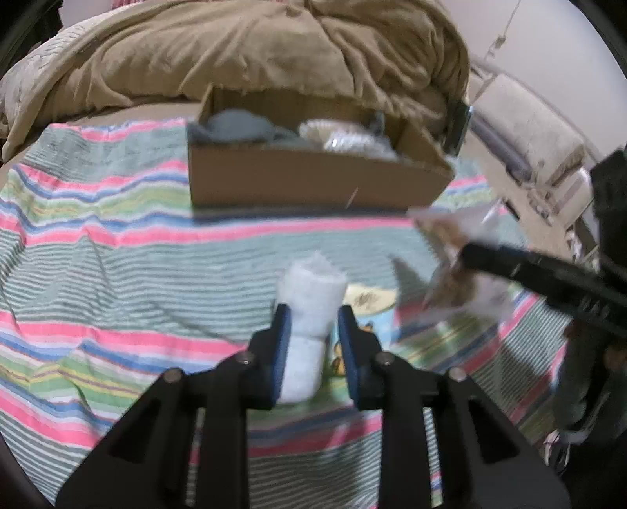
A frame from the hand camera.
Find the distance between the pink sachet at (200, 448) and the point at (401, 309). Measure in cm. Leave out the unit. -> No pink sachet visible.
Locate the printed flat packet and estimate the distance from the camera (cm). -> (368, 302), 15.9 cm
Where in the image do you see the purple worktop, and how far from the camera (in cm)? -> Purple worktop not visible.
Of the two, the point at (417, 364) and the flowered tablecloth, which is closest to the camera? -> Not in frame.
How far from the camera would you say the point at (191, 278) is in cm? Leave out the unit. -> 15.4
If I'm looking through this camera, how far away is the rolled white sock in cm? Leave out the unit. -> 12.4
